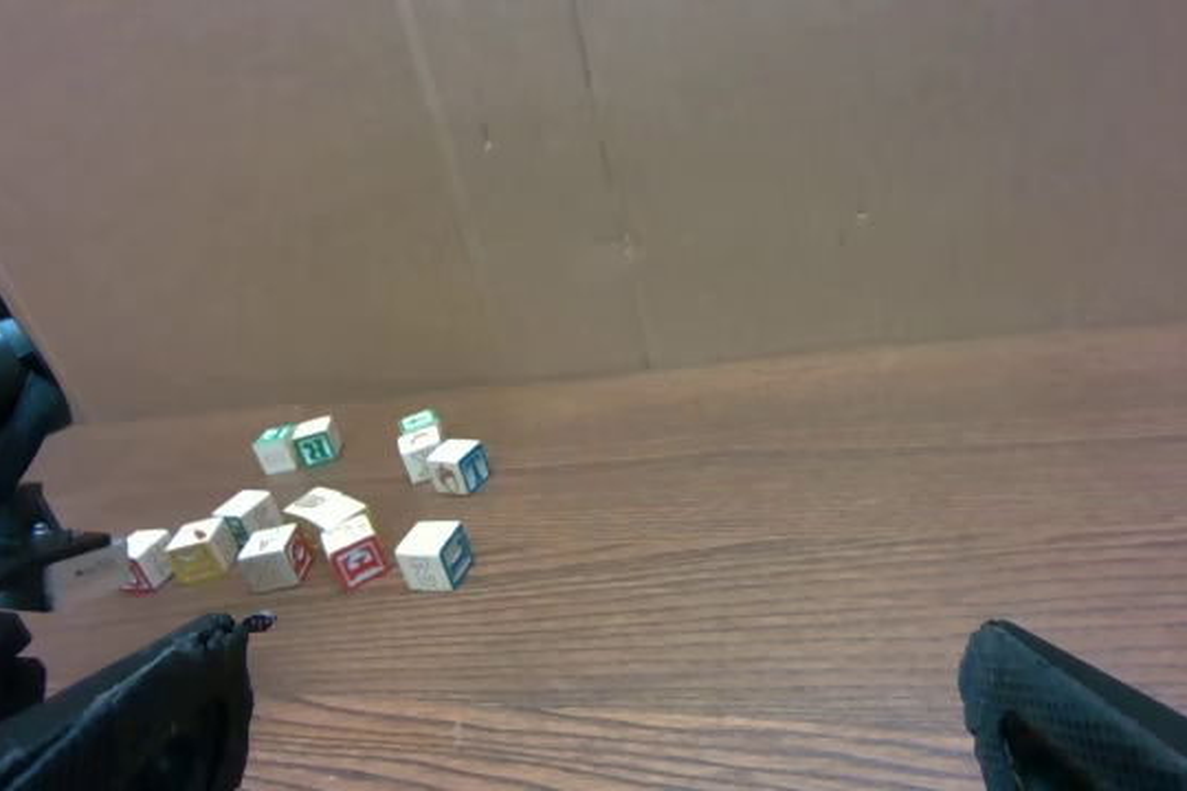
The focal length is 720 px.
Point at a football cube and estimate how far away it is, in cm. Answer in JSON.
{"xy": [148, 541], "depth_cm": 48.8}
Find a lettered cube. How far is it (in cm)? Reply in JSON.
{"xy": [352, 541], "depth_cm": 43.9}
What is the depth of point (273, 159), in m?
0.662
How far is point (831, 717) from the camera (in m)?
0.292
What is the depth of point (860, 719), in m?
0.288
